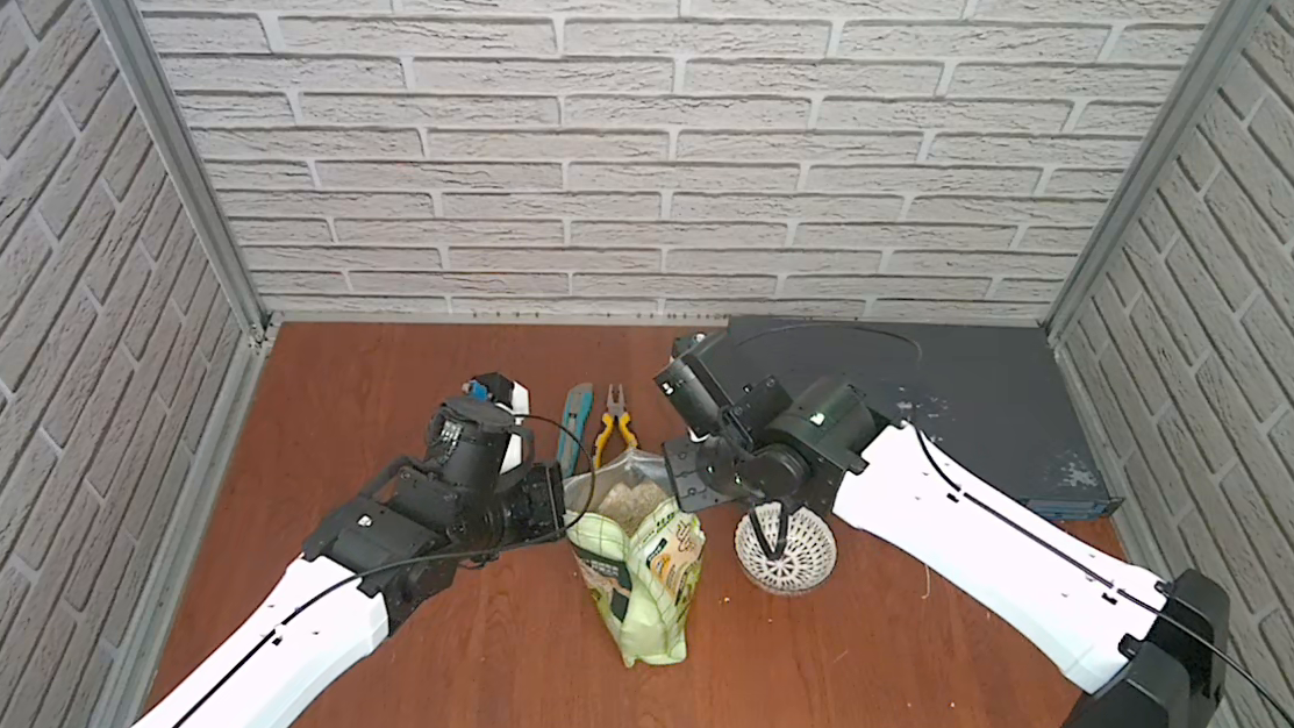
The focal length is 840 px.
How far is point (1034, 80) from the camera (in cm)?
98.0
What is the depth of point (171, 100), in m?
0.99
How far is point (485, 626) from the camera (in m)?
0.94
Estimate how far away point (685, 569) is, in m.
0.86
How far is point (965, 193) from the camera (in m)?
1.11
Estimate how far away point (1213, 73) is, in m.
0.93
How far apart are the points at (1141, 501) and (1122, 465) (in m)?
0.06
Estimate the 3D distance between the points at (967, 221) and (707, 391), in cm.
72.5
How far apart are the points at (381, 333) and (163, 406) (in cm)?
31.0
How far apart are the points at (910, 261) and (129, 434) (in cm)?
102.8
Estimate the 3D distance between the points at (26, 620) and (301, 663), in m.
0.49
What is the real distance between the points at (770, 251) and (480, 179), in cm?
41.0
